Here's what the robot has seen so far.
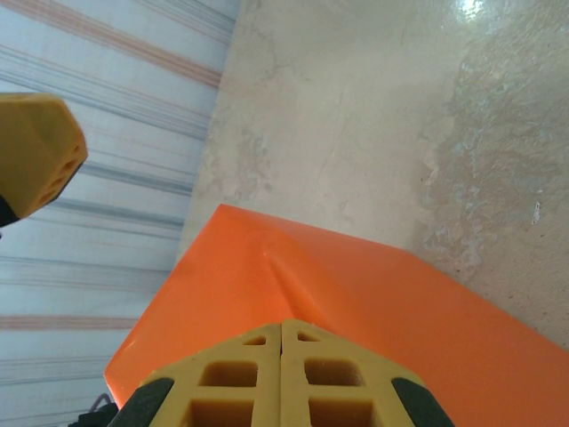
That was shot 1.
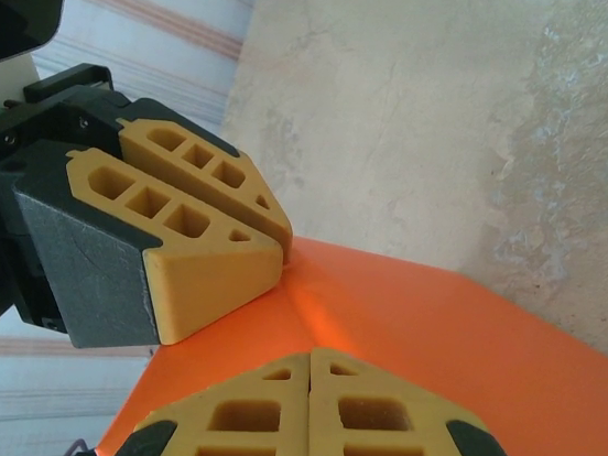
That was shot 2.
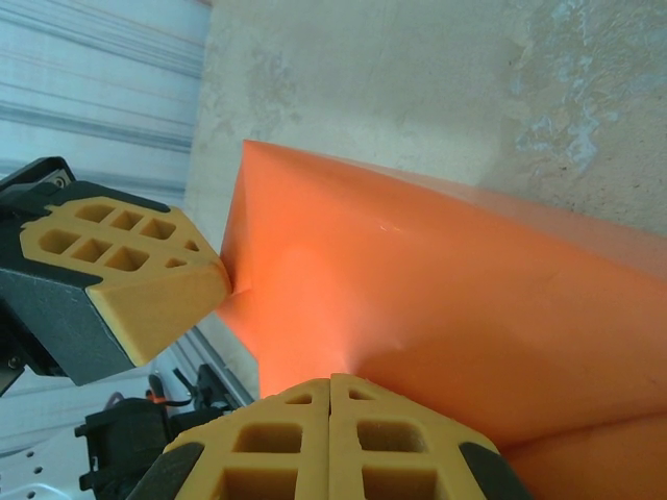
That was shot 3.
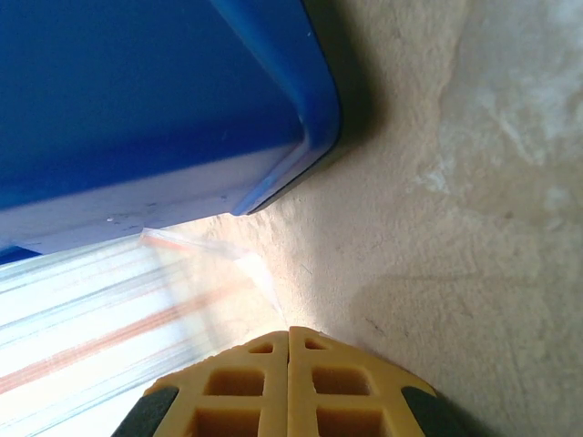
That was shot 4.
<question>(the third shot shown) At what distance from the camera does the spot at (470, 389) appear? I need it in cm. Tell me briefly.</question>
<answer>Roughly 7.2 centimeters from the viewpoint.</answer>
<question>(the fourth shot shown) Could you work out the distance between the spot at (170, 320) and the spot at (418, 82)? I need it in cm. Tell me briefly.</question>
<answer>My estimate is 92.0 centimeters.</answer>
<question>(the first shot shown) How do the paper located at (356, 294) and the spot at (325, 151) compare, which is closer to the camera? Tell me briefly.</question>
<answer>The paper located at (356, 294) sits closer.</answer>
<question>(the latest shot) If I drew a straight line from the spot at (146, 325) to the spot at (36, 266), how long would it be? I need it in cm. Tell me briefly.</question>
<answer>29.0 centimeters</answer>
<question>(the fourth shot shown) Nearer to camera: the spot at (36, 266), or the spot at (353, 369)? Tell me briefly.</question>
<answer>Going with the spot at (353, 369).</answer>
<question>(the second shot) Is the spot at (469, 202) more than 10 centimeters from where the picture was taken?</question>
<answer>yes</answer>
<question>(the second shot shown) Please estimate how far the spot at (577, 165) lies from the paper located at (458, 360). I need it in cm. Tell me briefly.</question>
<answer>It comes to 14.3 centimeters.</answer>
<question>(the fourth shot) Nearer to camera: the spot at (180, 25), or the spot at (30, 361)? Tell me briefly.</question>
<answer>The closer one is the spot at (180, 25).</answer>
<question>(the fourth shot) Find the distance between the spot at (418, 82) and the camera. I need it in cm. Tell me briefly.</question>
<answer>4.5 centimeters or so.</answer>
